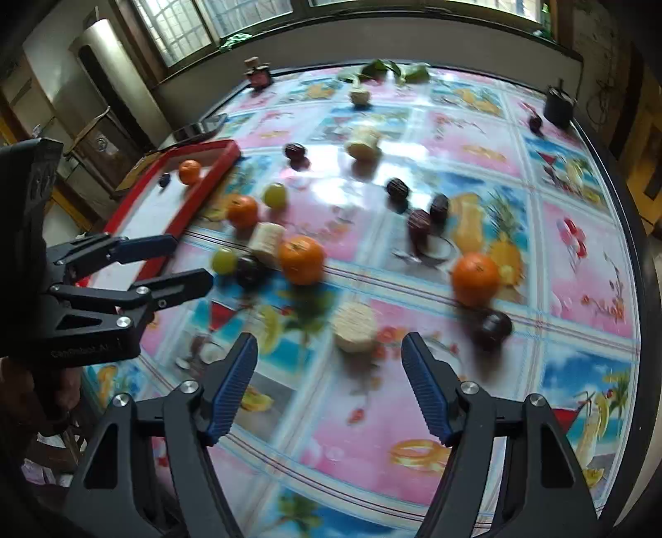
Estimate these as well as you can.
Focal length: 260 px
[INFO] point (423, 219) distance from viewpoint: 183 mm.
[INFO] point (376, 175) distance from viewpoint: 239 mm.
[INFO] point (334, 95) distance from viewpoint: 366 mm.
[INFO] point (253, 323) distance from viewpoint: 192 mm.
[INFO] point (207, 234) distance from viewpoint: 256 mm.
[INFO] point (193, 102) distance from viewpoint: 1309 mm.
